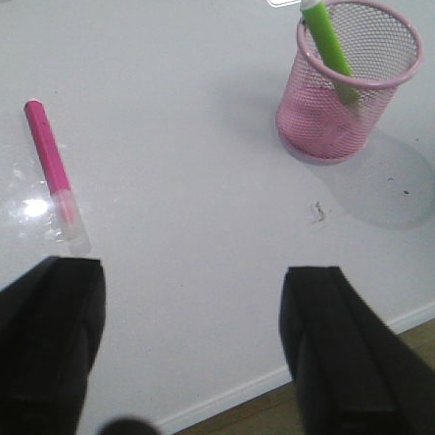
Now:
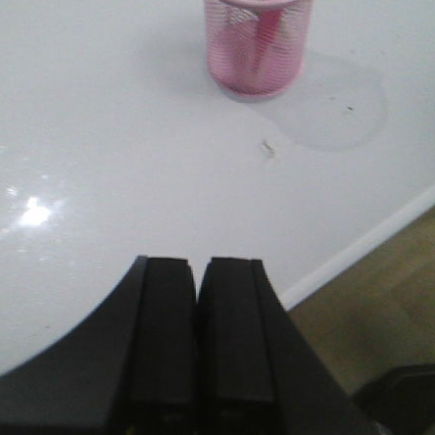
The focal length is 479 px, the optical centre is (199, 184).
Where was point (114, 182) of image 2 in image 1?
[167, 209]
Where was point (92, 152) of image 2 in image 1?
[152, 175]
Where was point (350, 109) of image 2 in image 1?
[405, 192]
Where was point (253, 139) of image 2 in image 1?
[306, 199]
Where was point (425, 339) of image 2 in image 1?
hidden
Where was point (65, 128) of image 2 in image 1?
[130, 147]
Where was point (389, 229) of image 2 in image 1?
[422, 318]
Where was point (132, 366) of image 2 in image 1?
on the gripper
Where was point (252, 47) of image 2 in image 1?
[329, 116]
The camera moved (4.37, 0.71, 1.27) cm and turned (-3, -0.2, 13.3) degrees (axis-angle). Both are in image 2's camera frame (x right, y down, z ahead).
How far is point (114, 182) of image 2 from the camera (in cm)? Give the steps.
In image 1: (167, 209)
Lens distortion: small
With the camera's turn undone = (167, 209) rotated by (3, 0.2, -13.3) degrees = (172, 191)
Shift in x = 172 − 114 = 58 px
Pixels from centre = 172 − 199 = -27 px
Depth = (focal length × move right − pixels from centre × move ahead) / shift = (479 × 4.37 − (-27) × 1.27) / 58 = (2093.23 − (-34.29)) / 58 = 2127.52 / 58 = 36.7 cm
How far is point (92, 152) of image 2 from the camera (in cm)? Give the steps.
In image 1: (152, 175)
Lens distortion: small
With the camera's turn undone = (152, 175) rotated by (3, 0.2, -13.3) degrees = (150, 161)
Shift in x = 150 − 92 = 58 px
Pixels from centre = 150 − 199 = -49 px
Depth = (focal length × move right − pixels from centre × move ahead) / shift = (479 × 4.37 − (-49) × 1.27) / 58 = (2093.23 − (-62.23)) / 58 = 2155.46 / 58 = 37.2 cm
